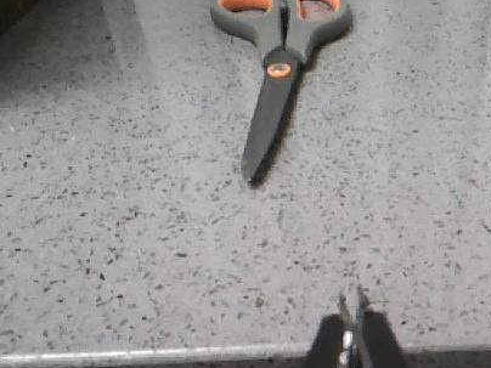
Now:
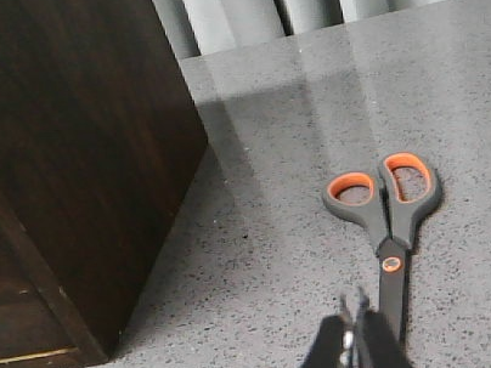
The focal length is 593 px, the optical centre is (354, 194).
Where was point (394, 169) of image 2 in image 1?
out of view
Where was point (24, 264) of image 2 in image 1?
out of view
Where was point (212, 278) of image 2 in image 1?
[56, 69]
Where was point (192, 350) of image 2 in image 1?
[11, 130]
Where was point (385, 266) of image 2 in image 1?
[271, 71]
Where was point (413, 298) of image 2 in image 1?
[299, 107]
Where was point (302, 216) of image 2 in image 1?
[182, 27]
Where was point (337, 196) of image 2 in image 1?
[228, 9]
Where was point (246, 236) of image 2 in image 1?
[109, 37]
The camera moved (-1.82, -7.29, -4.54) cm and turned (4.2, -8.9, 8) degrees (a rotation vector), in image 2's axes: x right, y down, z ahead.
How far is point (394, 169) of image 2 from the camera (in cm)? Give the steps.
In image 1: out of view, so can't triangulate
Estimated depth: about 42.4 cm
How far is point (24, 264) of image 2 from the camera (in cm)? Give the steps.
In image 1: out of view, so can't triangulate
Estimated depth: about 27.8 cm
